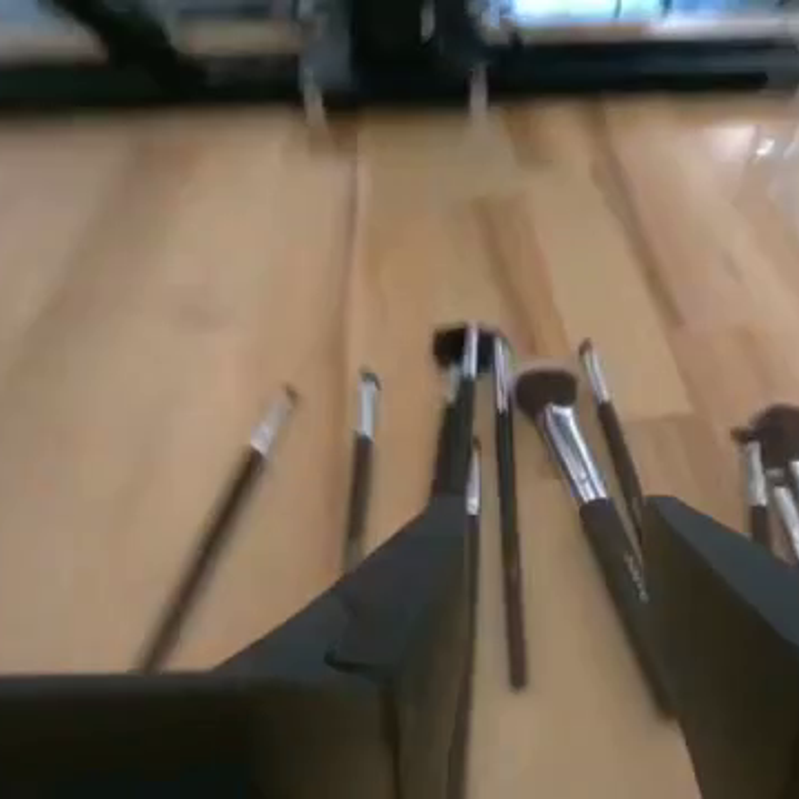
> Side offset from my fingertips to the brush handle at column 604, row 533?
2.5 centimetres right
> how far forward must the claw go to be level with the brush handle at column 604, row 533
about 10.8 centimetres
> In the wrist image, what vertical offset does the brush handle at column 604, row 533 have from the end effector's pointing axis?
6.5 centimetres down
